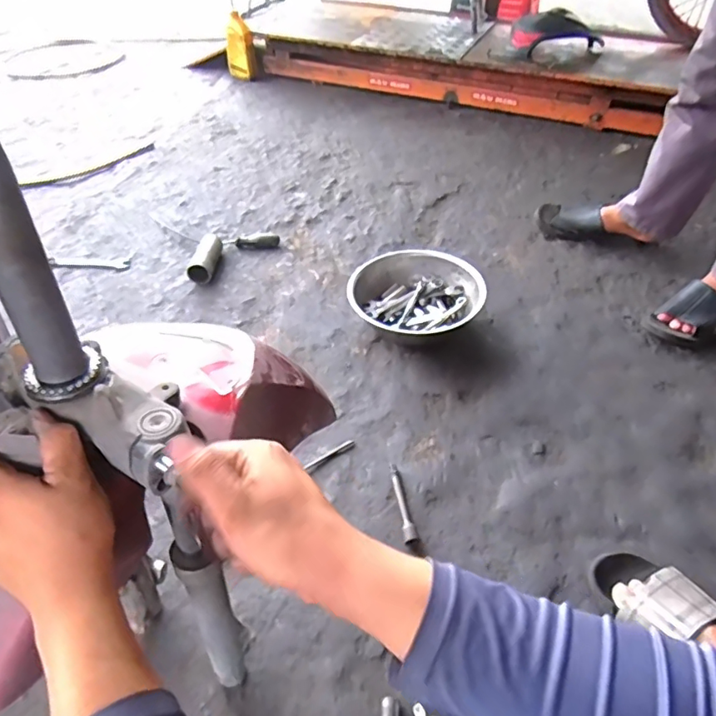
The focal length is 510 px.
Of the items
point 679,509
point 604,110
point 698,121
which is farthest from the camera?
point 604,110

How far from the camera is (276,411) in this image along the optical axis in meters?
0.499

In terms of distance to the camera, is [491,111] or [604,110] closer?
[604,110]

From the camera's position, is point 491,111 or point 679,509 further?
point 491,111

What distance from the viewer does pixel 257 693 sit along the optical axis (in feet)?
2.056

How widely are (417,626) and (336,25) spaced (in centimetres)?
216.1

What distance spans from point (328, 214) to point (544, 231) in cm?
55.3

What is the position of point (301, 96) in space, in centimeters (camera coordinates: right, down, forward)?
(-20.6, -95.5, 187.2)

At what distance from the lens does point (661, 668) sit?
0.278m

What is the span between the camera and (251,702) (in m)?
0.620

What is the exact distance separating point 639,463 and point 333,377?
53.7 centimetres

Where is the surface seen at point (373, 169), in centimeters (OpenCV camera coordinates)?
(4.5, -55.6, 150.9)

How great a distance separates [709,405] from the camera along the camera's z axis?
91.0 cm

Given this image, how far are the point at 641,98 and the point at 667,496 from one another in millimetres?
1289

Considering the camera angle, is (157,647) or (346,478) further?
(346,478)

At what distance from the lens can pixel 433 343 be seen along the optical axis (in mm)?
1018

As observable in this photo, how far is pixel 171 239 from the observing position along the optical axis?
127.2 centimetres

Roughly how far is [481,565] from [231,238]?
94.7 cm

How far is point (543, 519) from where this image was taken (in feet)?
2.514

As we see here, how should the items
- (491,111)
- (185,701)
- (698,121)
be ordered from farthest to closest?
(491,111), (698,121), (185,701)

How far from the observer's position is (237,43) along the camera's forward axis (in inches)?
75.16

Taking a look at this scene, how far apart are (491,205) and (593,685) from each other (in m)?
1.257

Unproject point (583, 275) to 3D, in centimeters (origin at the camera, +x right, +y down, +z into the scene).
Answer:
(51.8, -19.1, 117.6)
